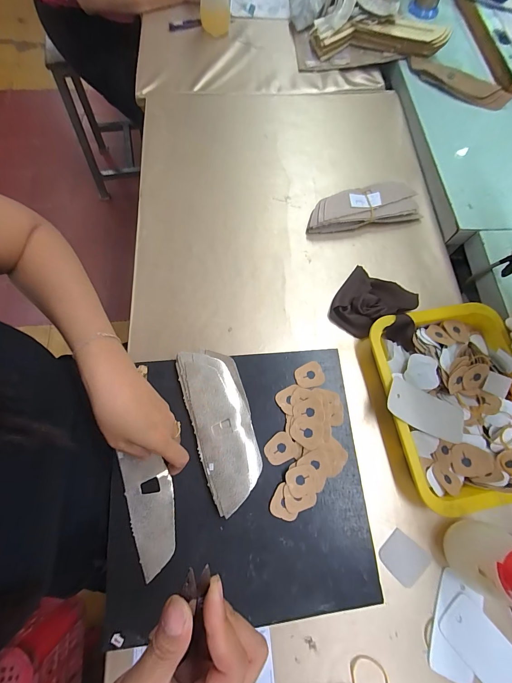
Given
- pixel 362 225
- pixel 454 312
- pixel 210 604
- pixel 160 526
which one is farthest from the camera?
pixel 362 225

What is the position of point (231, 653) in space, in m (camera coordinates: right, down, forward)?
(-0.013, 0.174, 0.165)

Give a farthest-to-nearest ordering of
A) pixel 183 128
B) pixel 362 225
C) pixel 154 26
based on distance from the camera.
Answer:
pixel 154 26, pixel 183 128, pixel 362 225

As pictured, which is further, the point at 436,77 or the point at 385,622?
the point at 436,77

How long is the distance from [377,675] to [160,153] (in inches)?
32.13

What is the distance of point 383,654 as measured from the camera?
1.090ft

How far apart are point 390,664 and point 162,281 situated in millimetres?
558

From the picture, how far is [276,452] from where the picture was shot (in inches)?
14.73

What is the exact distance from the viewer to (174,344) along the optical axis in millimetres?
453

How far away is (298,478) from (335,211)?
0.408m

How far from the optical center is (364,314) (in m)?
0.448

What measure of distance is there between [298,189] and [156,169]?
0.857 ft

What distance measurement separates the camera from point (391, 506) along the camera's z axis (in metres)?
0.384

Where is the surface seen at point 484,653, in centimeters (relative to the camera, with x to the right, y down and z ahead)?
(25.8, 35.2, 33.6)

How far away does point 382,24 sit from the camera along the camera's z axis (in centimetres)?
61.4

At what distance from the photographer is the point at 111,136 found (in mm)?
1401

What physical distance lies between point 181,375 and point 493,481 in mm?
413

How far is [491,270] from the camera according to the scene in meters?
0.466

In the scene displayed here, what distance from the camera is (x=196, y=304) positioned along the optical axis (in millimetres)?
460

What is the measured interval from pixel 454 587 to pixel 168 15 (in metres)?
1.198

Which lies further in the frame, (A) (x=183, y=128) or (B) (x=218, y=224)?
(A) (x=183, y=128)

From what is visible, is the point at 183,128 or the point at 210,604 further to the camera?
the point at 183,128

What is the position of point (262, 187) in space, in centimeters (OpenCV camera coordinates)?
(1.2, -27.8, 53.8)
